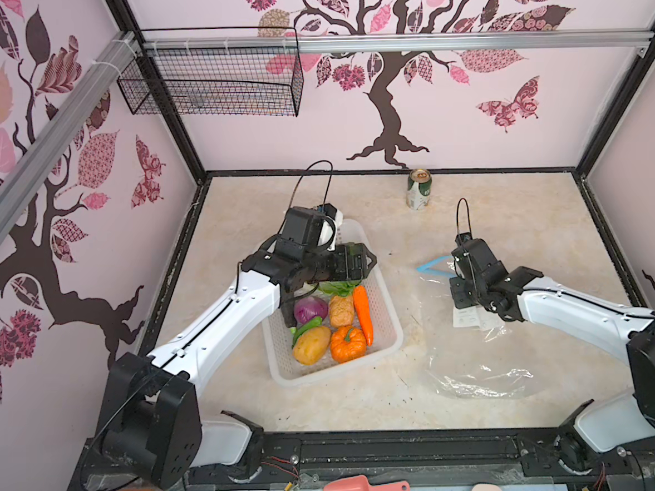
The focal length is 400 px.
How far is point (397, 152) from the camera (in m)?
1.232
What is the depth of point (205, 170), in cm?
127.1
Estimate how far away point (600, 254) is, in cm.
105.2
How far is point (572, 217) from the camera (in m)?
1.135
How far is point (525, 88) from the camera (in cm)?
108.5
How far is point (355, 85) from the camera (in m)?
1.062
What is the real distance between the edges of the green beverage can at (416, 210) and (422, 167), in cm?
12.3
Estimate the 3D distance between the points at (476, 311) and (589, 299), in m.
0.334
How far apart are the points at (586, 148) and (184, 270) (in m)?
1.189
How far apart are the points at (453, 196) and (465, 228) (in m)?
0.128
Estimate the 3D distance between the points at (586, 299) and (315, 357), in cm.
53.7
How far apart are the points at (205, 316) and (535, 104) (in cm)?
100.2
